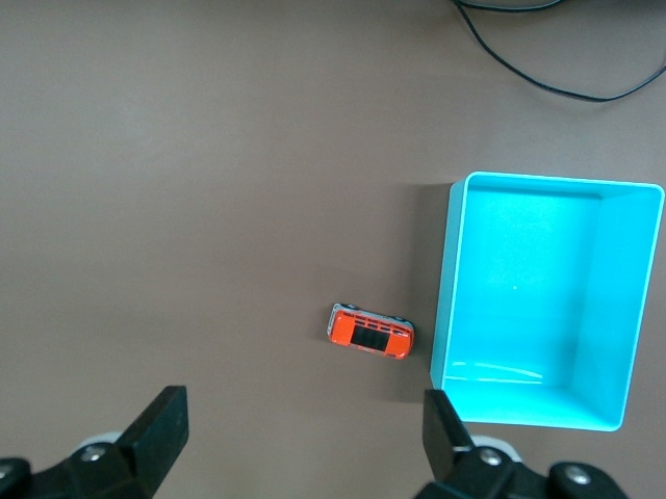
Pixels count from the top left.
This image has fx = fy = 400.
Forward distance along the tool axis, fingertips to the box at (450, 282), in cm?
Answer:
The axial distance from the jaws to the box at (450, 282) is 36.2 cm.
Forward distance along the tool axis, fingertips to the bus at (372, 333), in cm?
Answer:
The axial distance from the jaws to the bus at (372, 333) is 38.3 cm.
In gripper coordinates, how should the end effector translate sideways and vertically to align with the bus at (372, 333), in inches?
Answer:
The sideways and vertical offset from the gripper's axis to the bus at (372, 333) is 2.6 in to the right and 3.9 in down.
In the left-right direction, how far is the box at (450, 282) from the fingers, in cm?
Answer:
Lining my fingers up with the box at (450, 282) takes a sideways move of 16.4 cm to the right.
